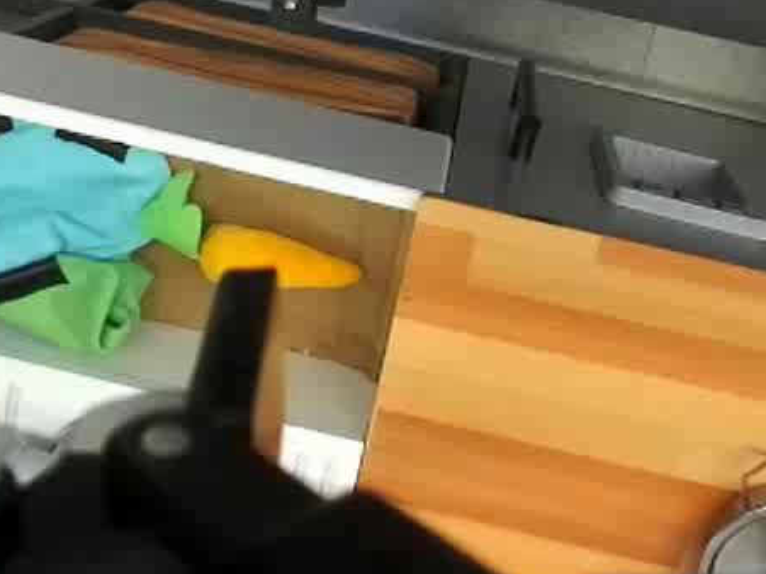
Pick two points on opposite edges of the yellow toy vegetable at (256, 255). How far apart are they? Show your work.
Physical span ≈ 10.2 cm
Edge pixels: (199, 250), (356, 265)
Span in pixels = √((356 - 199)² + (265 - 250)²) = 158 px
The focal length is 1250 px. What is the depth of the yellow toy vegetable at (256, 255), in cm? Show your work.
Distance = focal length · physical span / span in pixels = 1250 · 10.2 / 158 = 80.7 cm
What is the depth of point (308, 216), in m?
0.809
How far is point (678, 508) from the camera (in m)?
0.760
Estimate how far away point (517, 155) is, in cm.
87.6
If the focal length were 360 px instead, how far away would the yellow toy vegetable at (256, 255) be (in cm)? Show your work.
Distance = focal length · physical span / span in pixels = 360 · 10.2 / 158 = 23.2 cm
